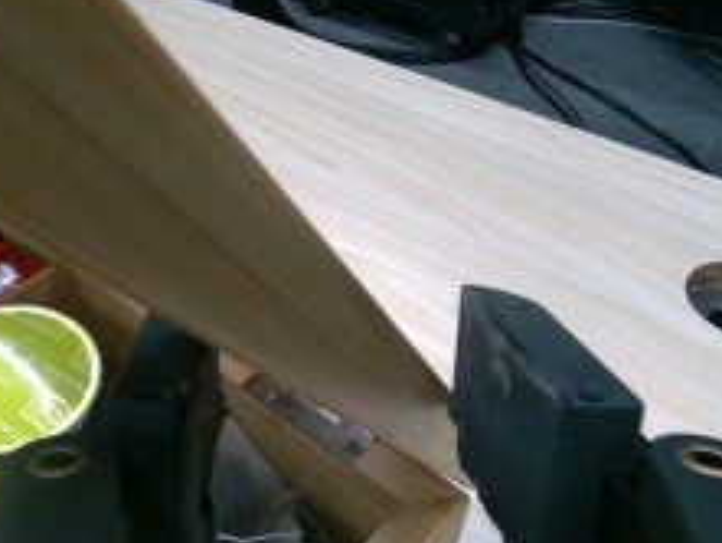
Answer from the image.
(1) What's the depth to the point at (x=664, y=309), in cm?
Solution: Depth: 33.0 centimeters.
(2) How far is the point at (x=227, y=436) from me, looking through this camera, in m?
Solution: Estimated at 0.175 meters.
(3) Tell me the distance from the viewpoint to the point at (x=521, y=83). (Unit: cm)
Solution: The camera is 172.1 centimeters from the point at (x=521, y=83).
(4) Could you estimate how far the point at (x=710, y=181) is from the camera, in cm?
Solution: About 40.2 centimeters from the camera.
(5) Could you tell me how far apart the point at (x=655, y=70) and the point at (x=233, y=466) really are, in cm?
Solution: Looks like 184.5 centimeters.
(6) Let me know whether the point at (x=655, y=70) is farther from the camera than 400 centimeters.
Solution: no
